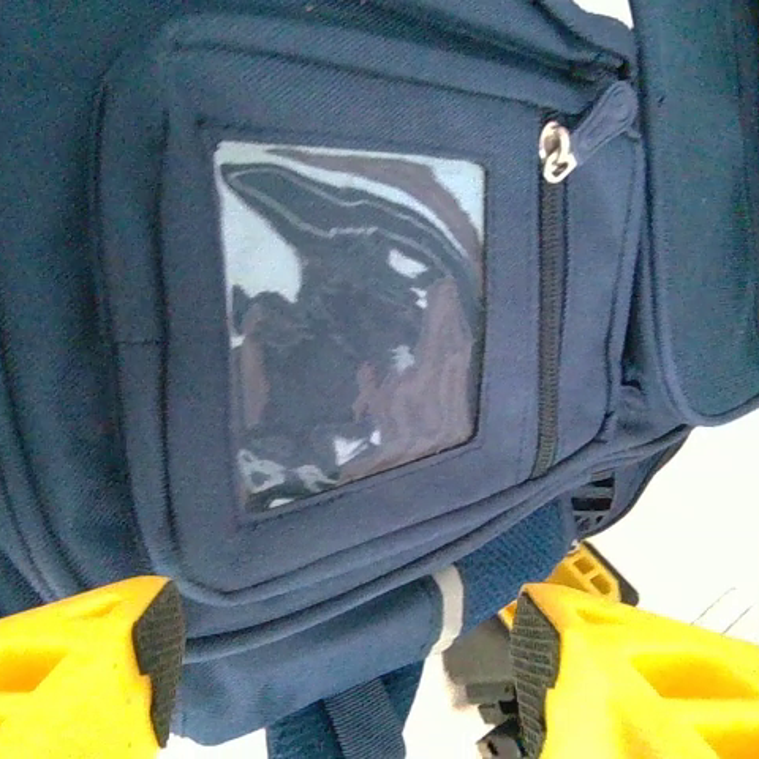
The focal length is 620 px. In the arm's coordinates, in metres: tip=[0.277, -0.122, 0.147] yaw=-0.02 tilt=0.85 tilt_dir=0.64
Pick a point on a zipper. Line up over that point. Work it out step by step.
Zipper: at (565, 149)
Going straight down, the gripper lands at: (196, 553)
Offset right in the picture: about 0.098 m
Offset up in the picture: about 0.102 m
Picture right, in the arm's axes = (cos(yaw), sin(yaw)) = (cos(-0.02), sin(-0.02)) = (1.000, -0.020)
Picture up, in the arm's axes = (-sin(yaw), cos(yaw)) = (0.020, 1.000)
Move = offset right * picture right + offset up * picture up = 0.098 * (1.000, -0.020) + 0.102 * (0.020, 1.000) = (0.100, 0.100) m
New position = tip + move = (0.277, -0.122) + (0.100, 0.100) = (0.377, -0.022) m
Length of the move = sqrt(0.100^2 + 0.100^2) = 0.141 m
Lined up to begin with (within 0.02 m)? 0.141 >= 0.02, so no
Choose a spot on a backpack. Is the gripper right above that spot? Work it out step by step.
Backpack: at (312, 312)
Going straight down, the gripper lands at: (196, 553)
Offset right in the picture: about 0.025 m
Offset up in the picture: about 0.052 m
Picture right, in the arm's axes = (cos(yaw), sin(yaw)) = (cos(-0.02), sin(-0.02)) = (1.000, -0.020)
Picture up, in the arm's axes = (-sin(yaw), cos(yaw)) = (0.020, 1.000)
Move = offset right * picture right + offset up * picture up = 0.025 * (1.000, -0.020) + 0.052 * (0.020, 1.000) = (0.026, 0.051) m
New position = tip + move = (0.277, -0.122) + (0.026, 0.051) = (0.303, -0.071) m
Length of the move = sqrt(0.026^2 + 0.051^2) = 0.057 m
Lined up (within 0.02 m)? 0.057 >= 0.02, so no
